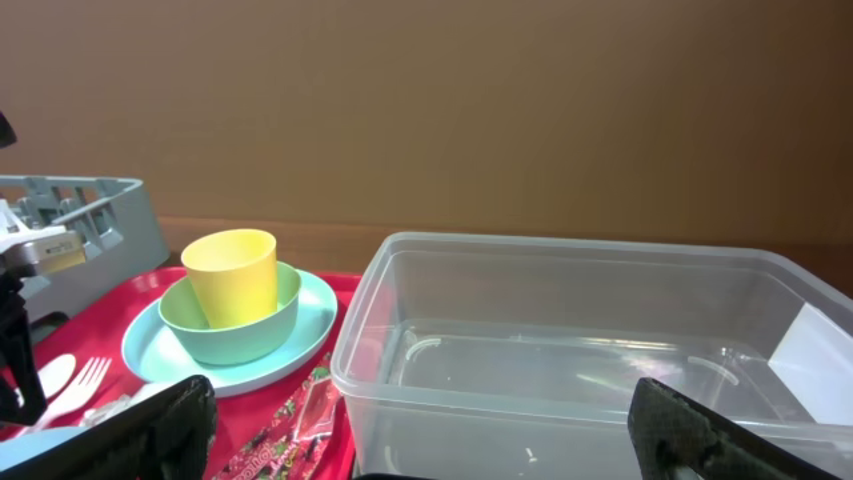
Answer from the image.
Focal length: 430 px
Is the yellow cup left or right of the gripper, and by how much in metres? -> The left/right displacement of the yellow cup relative to the tool tip is 0.159 metres left.
Is the white spoon left or right of the gripper, and by how much in metres? -> The left/right displacement of the white spoon relative to the tool tip is 0.295 metres left.
Is the blue plate near (157, 360) left or right of the gripper, and by how much in metres? -> The left/right displacement of the blue plate near (157, 360) relative to the tool tip is 0.225 metres left.
Along the approach axis only, how far from the fingertips to the blue plate near (157, 360) in metres? -> The remaining forward travel before the fingers are even with the blue plate near (157, 360) is 0.213 metres.
Work out how far the yellow cup is from the camera's viewpoint. (Unit: metres) -> From the lens, the yellow cup is about 0.375 metres away.
Ignoring left-right and up-down, how far ahead of the fingers along the tool axis is the white spoon in metres? -> Measured along the approach axis, the fingertips are short of the white spoon by 0.193 metres.
